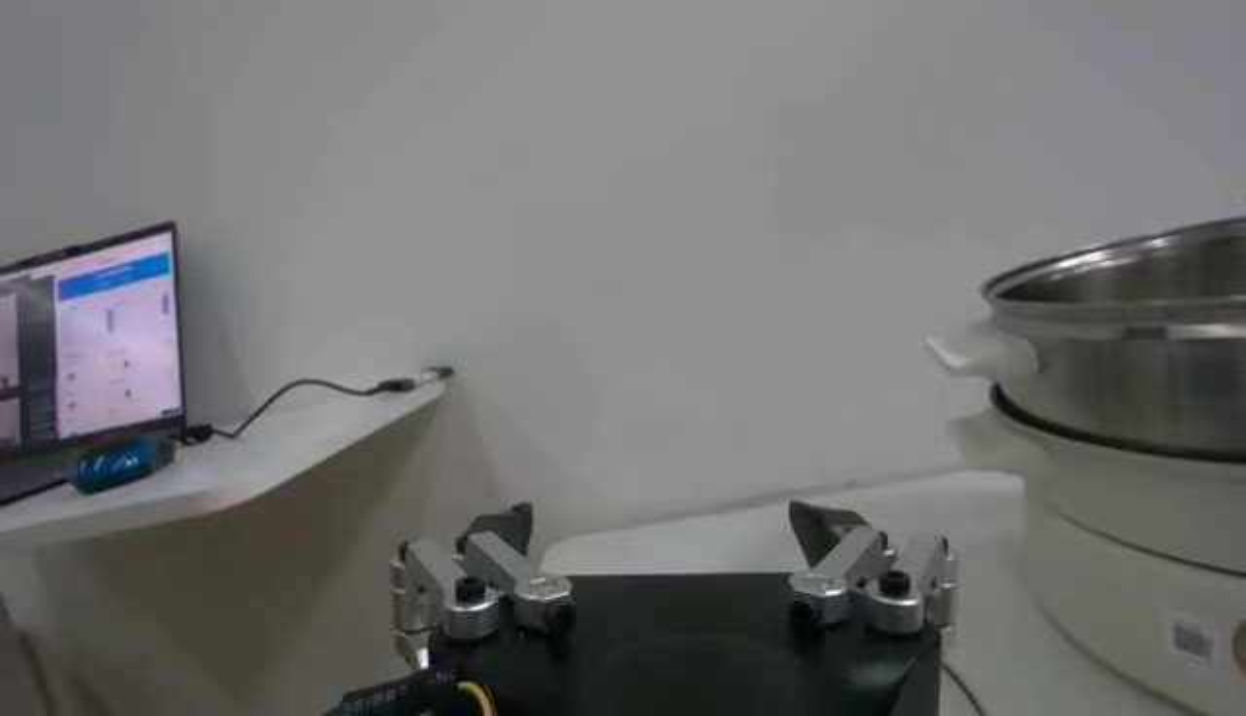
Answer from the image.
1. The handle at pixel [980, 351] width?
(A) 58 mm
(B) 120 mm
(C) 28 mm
A
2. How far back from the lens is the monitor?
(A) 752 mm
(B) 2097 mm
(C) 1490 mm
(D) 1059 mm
A
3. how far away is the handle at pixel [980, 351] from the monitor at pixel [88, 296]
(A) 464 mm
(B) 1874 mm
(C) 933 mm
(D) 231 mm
C
